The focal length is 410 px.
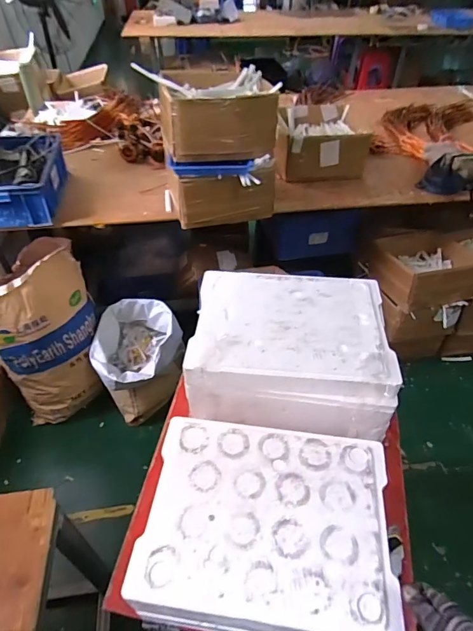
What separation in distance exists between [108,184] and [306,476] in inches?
50.11

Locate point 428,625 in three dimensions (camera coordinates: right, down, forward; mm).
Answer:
(231, 373, 491)

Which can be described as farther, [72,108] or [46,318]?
[72,108]

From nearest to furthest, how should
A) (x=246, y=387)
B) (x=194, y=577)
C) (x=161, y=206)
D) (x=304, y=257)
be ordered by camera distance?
(x=194, y=577), (x=246, y=387), (x=161, y=206), (x=304, y=257)

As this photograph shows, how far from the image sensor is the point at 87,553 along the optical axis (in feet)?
3.243

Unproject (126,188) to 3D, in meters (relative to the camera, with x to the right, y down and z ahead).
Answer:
(-0.405, -0.466, 1.496)

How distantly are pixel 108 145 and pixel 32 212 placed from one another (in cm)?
58.4

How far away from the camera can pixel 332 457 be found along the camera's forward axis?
0.696 metres

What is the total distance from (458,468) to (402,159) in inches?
48.42

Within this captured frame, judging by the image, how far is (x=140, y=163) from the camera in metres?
1.627

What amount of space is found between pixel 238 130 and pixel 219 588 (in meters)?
1.077

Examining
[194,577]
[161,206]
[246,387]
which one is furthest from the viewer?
[161,206]

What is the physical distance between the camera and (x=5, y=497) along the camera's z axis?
82.6 centimetres

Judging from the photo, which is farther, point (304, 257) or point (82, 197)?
point (304, 257)

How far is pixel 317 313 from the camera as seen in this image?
0.813 meters

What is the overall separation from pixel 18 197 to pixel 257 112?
2.479 feet

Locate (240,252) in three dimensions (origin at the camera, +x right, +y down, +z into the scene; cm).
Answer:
(2.2, -33.4, 217.2)

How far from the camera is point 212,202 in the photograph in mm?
1258

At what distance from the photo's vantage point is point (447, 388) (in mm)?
1785

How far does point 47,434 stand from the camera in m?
1.670

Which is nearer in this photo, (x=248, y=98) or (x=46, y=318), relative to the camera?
(x=248, y=98)

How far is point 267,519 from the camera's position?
62.7 centimetres

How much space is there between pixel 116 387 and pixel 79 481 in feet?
1.745
